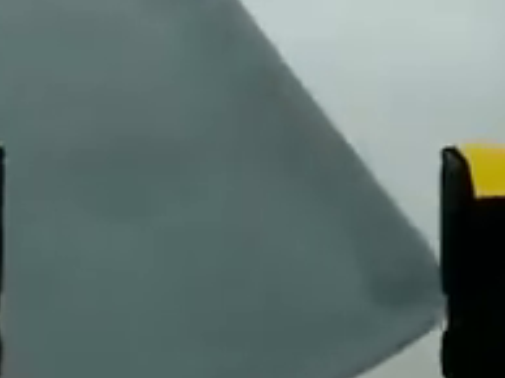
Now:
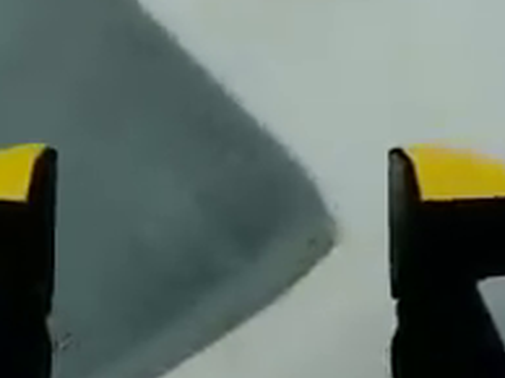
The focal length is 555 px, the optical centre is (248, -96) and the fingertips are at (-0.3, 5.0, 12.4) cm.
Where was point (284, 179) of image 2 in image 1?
[412, 258]
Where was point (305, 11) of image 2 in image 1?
[447, 128]
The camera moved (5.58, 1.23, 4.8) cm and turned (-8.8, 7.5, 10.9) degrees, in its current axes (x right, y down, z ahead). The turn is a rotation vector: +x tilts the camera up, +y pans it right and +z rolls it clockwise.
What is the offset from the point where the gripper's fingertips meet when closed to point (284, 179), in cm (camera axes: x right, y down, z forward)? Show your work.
Same point in image 1: (412, 258)
Lens distortion: too large to triangulate
Estimated depth ≈ 16.1 cm
Right of the camera ≈ 1.2 cm
Down from the camera ≈ 8.7 cm
Offset = (right, down, depth) − fingertips = (1.2, 8.7, 16.1) − (-0.3, 5.0, 12.4) = (1.5, 3.7, 3.7) cm
Between the fingers? no
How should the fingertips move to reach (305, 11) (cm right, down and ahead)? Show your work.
Same point in image 1: (447, 128)
Lens distortion: too large to triangulate
Estimated depth ≈ 20.9 cm
Right of the camera = (x − centre x) × depth ÷ focal length = (305 − 248) × 20.9 ÷ 555 = 2.1 cm
Down from the camera = (y − centre y) × depth ÷ focal length = (11 − (-96)) × 20.9 ÷ 555 = 4.0 cm
Offset = (right, down, depth) − fingertips = (2.1, 4.0, 20.9) − (-0.3, 5.0, 12.4) = (2.4, -1.0, 8.5) cm
Between the fingers? no
